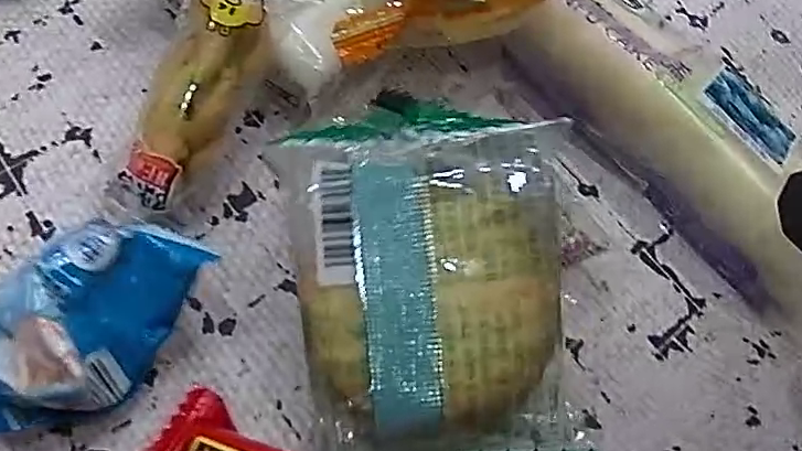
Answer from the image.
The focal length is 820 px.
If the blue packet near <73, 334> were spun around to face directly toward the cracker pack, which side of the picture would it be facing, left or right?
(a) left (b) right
(b)
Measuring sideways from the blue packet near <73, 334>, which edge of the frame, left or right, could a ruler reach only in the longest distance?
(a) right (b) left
(a)
